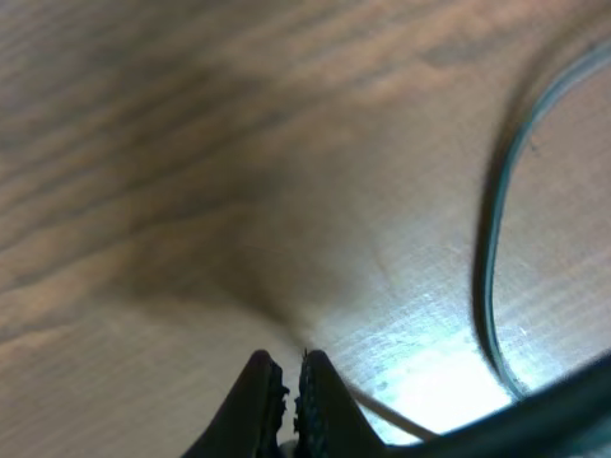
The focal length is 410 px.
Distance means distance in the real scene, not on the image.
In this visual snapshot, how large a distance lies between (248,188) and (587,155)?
0.117 m

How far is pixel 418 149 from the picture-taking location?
145 mm

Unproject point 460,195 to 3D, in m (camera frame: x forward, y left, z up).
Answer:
(0.145, -0.053, 0.012)

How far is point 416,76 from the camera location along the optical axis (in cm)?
14.4

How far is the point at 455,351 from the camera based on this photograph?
147mm

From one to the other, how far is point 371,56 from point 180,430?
15.2 centimetres

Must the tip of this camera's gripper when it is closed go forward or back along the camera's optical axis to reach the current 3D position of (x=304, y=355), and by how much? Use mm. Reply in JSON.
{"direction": "forward", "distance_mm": 51}

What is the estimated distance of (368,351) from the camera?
148 millimetres

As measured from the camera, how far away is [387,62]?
0.474 feet

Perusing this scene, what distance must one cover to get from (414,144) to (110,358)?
0.136m

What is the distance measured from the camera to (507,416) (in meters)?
0.136

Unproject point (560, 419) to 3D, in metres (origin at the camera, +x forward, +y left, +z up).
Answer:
(0.133, -0.081, -0.061)

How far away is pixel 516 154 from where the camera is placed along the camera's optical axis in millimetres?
144

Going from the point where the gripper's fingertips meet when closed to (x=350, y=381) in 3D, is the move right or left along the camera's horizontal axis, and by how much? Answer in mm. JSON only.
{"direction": "right", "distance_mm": 21}

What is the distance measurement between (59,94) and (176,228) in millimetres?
66

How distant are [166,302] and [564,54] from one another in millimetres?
164

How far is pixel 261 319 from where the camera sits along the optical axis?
0.149m

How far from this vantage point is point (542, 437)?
13.1 cm

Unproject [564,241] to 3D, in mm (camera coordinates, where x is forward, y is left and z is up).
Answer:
(145, -89, -4)

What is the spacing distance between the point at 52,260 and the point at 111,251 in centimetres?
2.3

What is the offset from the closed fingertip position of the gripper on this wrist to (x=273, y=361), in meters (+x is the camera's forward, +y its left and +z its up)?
(0.045, 0.007, -0.011)

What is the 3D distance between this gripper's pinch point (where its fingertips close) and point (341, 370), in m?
0.059
